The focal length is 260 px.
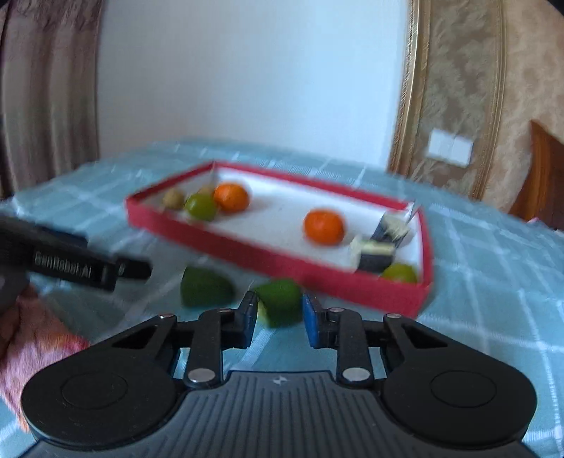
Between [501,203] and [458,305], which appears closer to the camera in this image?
[458,305]

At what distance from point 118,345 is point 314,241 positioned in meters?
0.220

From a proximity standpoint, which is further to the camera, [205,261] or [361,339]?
[205,261]

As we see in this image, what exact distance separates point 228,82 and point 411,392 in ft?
3.241

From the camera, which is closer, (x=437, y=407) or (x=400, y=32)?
(x=437, y=407)

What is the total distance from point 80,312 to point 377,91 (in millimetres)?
957

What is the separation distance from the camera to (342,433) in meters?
0.038

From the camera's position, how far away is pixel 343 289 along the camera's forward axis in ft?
0.622

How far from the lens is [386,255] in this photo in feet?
0.717

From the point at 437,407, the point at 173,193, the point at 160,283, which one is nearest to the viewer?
the point at 437,407

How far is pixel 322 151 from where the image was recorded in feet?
2.937

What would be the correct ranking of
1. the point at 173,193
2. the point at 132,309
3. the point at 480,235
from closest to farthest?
1. the point at 132,309
2. the point at 173,193
3. the point at 480,235

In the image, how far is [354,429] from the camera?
1.53 inches

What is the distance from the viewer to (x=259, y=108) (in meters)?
0.852

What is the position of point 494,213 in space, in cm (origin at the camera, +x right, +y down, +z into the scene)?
(51.3, -5.1, 47.7)

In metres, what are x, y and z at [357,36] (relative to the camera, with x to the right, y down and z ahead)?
(0.263, -0.671, 0.678)

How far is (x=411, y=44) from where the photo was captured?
586 mm

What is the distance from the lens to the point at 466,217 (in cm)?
42.4

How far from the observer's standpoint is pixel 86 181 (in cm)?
39.2

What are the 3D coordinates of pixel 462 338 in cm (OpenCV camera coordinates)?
(15.5, 8.8, 17.2)

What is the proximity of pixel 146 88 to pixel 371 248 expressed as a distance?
1065 mm

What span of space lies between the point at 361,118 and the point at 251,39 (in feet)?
1.582

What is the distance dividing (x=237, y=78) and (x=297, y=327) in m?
0.896
